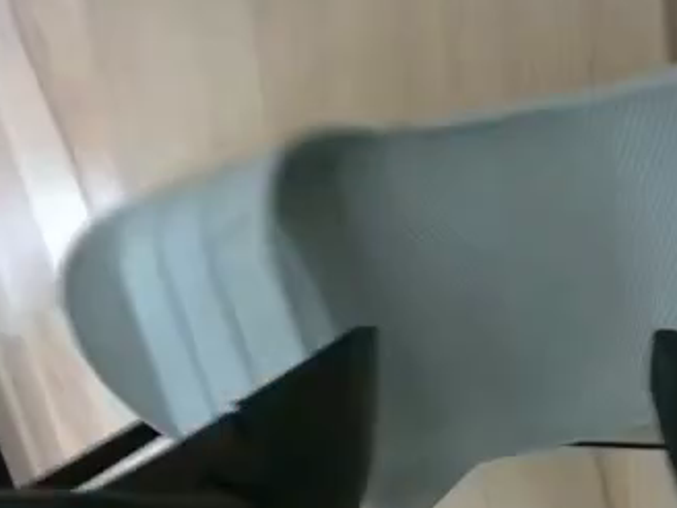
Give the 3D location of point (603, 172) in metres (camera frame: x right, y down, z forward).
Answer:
(0.075, -0.023, 0.180)

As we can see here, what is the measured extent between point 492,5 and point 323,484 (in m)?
0.156

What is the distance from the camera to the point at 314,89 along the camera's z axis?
0.228 m

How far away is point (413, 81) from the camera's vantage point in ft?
0.682

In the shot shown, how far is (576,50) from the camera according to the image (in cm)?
18.0

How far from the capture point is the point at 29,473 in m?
0.408

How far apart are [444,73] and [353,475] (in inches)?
5.63

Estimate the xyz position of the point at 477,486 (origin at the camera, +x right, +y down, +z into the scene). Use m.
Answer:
(0.056, 0.093, 0.264)

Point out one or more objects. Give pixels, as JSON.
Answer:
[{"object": "grey slide", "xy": [616, 234]}]

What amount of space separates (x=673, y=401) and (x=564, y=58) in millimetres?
121

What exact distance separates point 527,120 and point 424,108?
36mm

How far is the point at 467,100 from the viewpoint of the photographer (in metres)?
0.199

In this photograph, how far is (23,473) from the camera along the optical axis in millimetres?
411

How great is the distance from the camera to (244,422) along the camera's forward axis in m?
0.075

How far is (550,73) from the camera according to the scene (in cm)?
18.4
